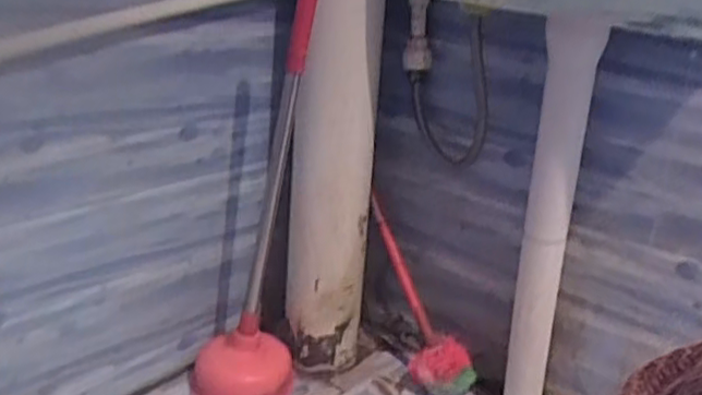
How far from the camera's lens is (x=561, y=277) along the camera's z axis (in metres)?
0.95

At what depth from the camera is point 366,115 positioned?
103.3 cm

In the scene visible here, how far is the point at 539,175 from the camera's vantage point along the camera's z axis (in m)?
0.88

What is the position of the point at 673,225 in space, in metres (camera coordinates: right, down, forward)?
(0.374, 0.032, 0.880)

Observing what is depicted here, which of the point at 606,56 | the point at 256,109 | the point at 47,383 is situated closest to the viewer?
the point at 606,56

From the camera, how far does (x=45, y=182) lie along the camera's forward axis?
33.28 inches

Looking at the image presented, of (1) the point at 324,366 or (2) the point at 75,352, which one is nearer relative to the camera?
(2) the point at 75,352

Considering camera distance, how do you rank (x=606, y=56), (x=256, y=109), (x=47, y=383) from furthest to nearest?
1. (x=256, y=109)
2. (x=47, y=383)
3. (x=606, y=56)

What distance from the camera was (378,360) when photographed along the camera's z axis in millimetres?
1139

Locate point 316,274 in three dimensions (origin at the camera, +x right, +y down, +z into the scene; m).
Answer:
(-0.046, 0.104, 1.037)

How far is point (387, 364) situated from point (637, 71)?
0.55 metres

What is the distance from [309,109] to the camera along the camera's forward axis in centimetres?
92.5

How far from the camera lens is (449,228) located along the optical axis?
1.08m

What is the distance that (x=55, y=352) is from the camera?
914mm

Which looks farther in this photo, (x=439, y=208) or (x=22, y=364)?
(x=439, y=208)

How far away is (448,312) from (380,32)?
40.6cm

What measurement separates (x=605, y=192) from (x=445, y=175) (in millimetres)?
227

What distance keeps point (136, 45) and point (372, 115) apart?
33.4 centimetres

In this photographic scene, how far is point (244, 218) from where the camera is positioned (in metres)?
1.10

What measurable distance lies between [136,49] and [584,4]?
0.50m

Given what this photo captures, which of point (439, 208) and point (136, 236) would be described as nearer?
point (136, 236)

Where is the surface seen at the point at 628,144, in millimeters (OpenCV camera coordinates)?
(323, -62, 882)

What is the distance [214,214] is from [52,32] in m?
0.34
